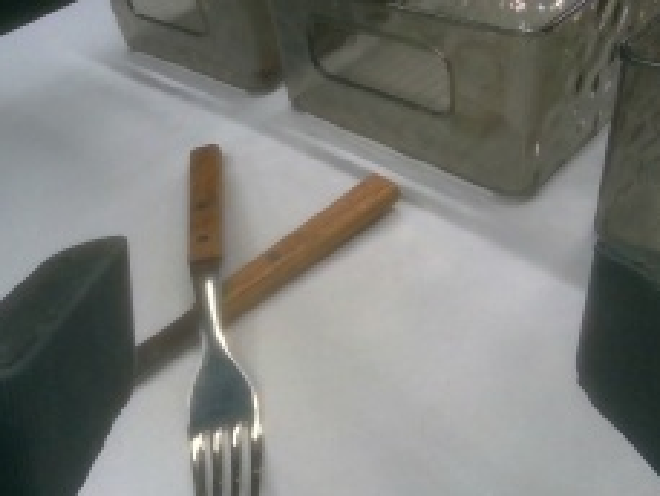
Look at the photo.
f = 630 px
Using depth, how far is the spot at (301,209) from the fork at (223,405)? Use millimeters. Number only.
104
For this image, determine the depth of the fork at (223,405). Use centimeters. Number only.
21.2
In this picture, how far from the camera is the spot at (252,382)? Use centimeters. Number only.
22.1
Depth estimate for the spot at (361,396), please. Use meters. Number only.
0.211
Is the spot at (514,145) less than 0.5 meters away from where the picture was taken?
yes
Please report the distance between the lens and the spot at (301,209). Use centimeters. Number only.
28.5
